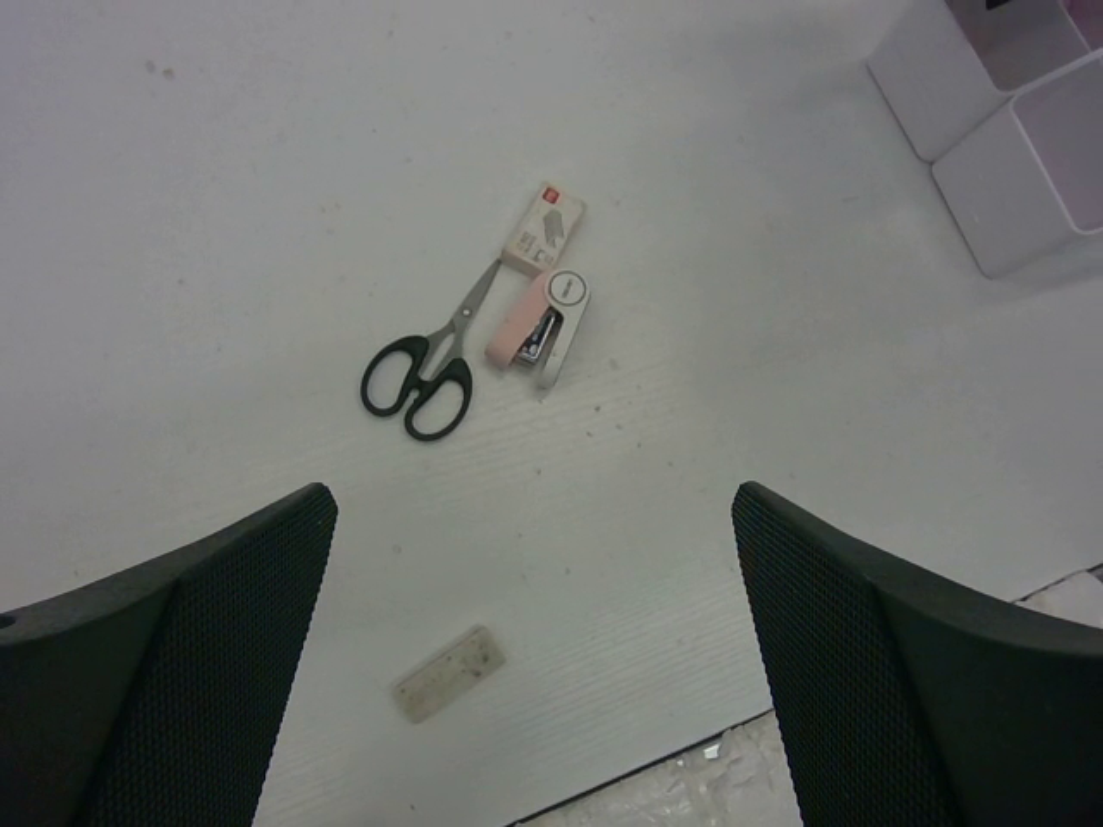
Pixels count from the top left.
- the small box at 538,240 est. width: 2.9 cm.
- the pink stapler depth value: 37.2 cm.
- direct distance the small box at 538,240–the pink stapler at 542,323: 5.3 cm.
